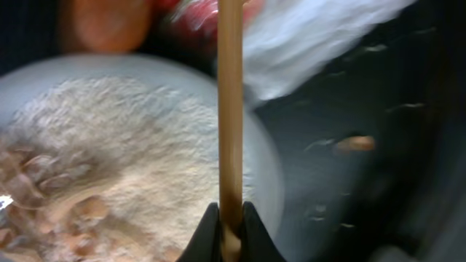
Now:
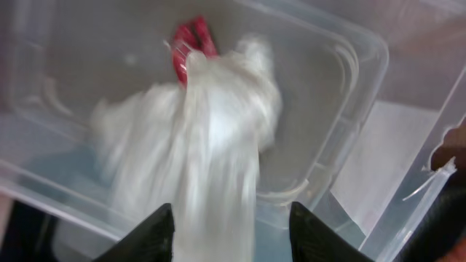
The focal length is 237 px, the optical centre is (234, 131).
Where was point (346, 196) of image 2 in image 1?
out of view
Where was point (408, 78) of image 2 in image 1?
out of view
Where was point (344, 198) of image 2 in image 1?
out of view
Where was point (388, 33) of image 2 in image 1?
out of view
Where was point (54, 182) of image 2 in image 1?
out of view
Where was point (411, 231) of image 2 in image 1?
out of view
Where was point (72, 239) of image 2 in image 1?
out of view
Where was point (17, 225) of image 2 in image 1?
out of view
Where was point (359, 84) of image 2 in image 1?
out of view
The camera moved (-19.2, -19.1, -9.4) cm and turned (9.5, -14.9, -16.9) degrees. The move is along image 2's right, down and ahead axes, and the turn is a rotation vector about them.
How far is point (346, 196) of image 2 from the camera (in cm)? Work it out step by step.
Same point in image 1: out of view, so can't triangulate
Depth ≈ 22.9 cm
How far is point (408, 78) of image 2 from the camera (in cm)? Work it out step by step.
Same point in image 1: out of view, so can't triangulate
Depth ≈ 20.7 cm
